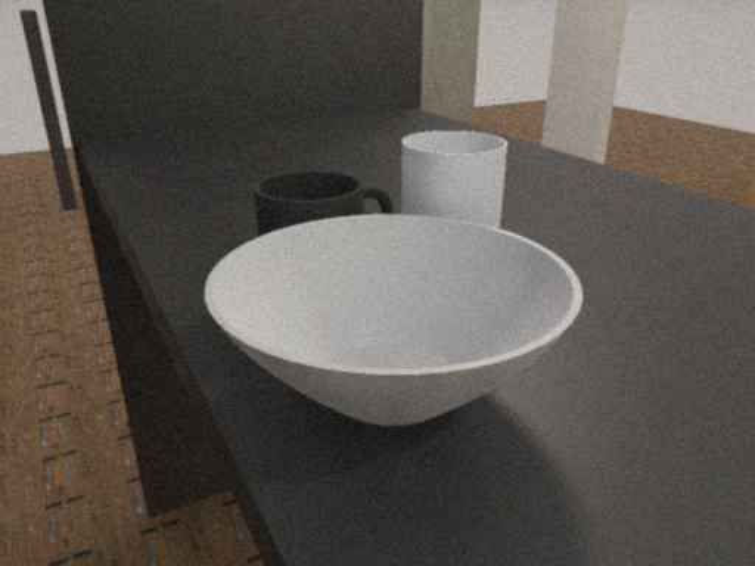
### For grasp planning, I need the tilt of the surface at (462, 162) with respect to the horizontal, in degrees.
90

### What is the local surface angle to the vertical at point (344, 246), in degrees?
35

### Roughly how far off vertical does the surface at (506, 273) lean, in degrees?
36

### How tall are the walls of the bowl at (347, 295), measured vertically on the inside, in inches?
3

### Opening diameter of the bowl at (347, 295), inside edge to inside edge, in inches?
8

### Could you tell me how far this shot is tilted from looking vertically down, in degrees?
65

